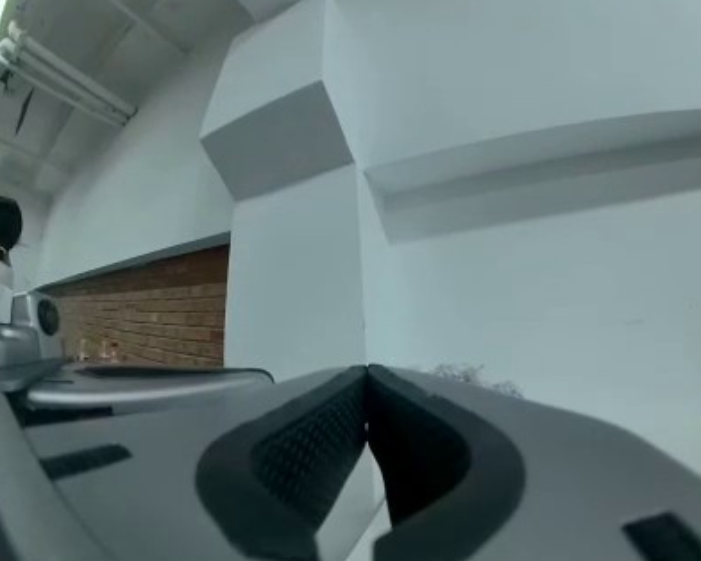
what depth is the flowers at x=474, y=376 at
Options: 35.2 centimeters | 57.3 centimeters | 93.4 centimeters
57.3 centimeters
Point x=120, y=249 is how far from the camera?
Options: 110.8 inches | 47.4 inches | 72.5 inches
47.4 inches
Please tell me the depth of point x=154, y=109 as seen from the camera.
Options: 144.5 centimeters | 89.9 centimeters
144.5 centimeters
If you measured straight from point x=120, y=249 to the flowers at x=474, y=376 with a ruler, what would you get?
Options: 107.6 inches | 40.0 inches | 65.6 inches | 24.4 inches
65.6 inches
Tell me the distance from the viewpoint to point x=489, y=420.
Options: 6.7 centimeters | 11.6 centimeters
6.7 centimeters
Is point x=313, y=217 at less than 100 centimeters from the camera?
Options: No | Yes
Yes
